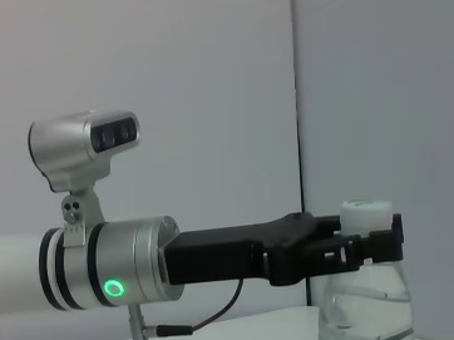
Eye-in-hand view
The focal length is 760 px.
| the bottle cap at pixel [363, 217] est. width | 2.0 cm |
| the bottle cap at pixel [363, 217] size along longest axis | 3.1 cm |
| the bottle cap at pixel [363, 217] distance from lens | 45.7 cm |
